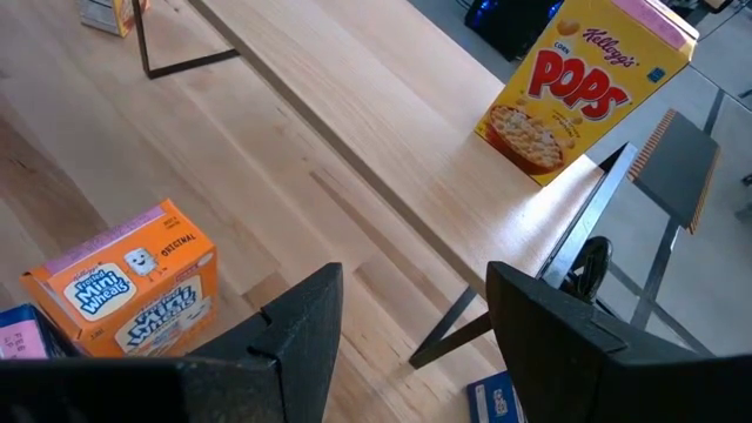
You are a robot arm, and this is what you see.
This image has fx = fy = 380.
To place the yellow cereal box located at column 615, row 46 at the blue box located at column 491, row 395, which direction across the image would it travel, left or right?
left
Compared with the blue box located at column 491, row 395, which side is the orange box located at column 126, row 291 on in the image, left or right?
left
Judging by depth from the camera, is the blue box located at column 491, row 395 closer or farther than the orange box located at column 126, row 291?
farther
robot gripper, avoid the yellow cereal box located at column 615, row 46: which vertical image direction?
down
